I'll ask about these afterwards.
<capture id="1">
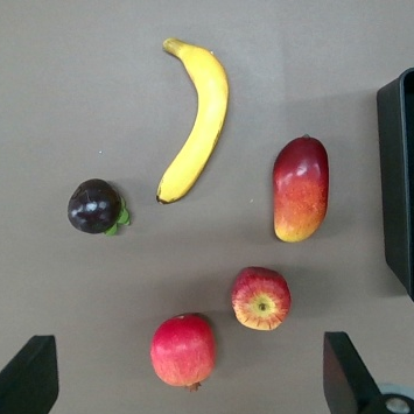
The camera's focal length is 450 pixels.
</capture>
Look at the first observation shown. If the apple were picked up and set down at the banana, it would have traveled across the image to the left.
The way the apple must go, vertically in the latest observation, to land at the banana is up.
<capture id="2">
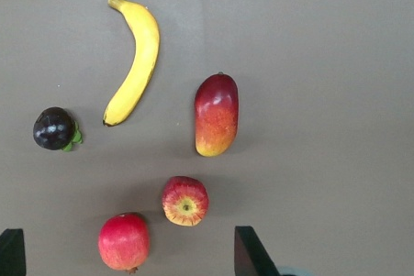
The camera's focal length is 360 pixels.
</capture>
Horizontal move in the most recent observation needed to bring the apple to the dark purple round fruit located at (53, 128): left.
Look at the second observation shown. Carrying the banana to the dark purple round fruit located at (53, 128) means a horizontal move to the left in the frame.
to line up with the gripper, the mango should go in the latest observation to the left.
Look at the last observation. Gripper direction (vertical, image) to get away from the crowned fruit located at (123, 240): up.
